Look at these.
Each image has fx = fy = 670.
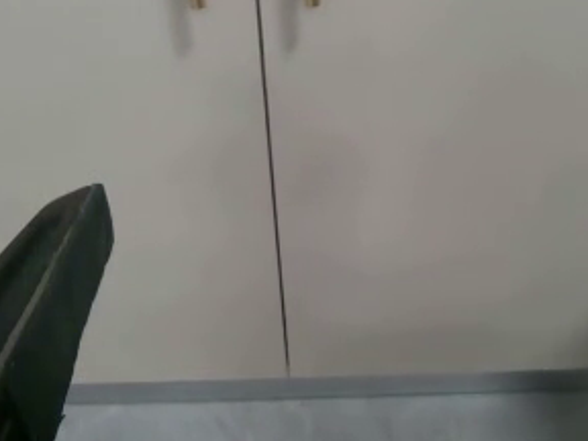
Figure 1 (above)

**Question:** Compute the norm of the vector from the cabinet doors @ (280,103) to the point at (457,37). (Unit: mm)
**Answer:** 149 mm

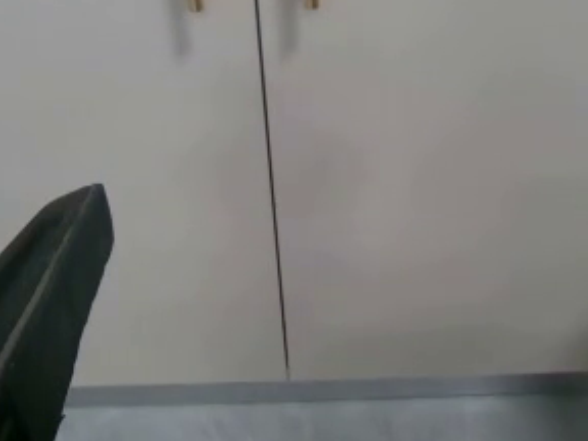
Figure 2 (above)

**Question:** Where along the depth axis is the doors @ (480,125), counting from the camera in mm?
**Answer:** 560 mm

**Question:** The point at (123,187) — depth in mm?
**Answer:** 598 mm

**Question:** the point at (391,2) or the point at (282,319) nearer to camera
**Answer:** the point at (391,2)

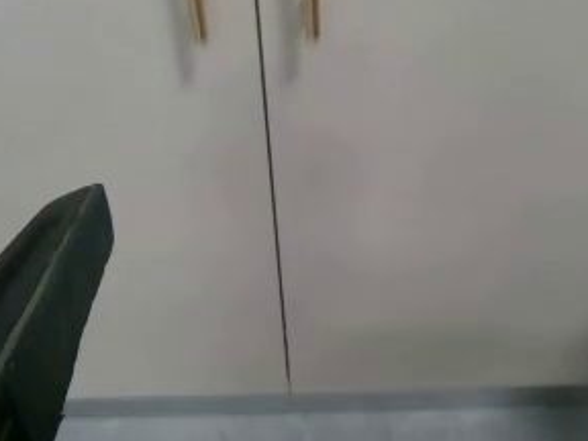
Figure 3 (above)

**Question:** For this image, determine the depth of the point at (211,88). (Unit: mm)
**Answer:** 537 mm

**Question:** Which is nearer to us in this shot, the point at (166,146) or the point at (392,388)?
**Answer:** the point at (166,146)

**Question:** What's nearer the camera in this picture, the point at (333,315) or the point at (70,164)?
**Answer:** the point at (70,164)

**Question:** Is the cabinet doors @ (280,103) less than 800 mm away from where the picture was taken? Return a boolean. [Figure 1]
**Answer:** true

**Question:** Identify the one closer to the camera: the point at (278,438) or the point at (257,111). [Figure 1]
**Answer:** the point at (257,111)

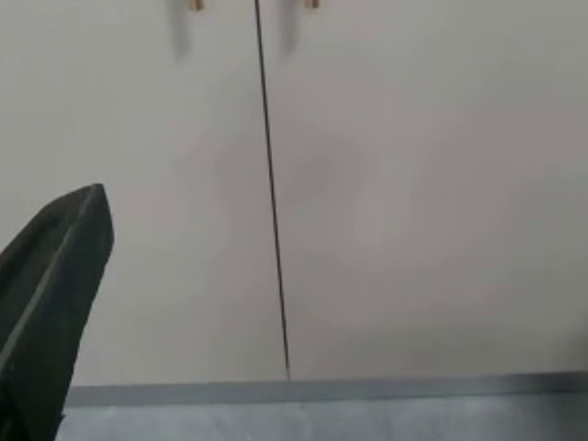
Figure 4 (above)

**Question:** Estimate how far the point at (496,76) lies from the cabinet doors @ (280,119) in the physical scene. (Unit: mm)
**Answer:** 177 mm

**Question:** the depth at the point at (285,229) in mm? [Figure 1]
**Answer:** 639 mm

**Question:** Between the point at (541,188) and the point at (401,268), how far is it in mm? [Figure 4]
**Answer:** 154 mm

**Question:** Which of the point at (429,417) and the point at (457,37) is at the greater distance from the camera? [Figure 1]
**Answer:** the point at (429,417)

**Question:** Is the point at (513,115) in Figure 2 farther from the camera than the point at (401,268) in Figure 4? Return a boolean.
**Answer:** false

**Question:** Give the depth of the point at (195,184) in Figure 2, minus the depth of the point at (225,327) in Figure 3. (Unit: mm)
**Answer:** -117 mm

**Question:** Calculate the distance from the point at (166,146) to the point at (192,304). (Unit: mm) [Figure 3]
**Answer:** 194 mm

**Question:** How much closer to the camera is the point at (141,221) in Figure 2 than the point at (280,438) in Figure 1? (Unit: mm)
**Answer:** 226 mm

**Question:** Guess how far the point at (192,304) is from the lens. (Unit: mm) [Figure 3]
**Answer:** 694 mm

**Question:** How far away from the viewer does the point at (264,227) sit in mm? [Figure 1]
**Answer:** 637 mm

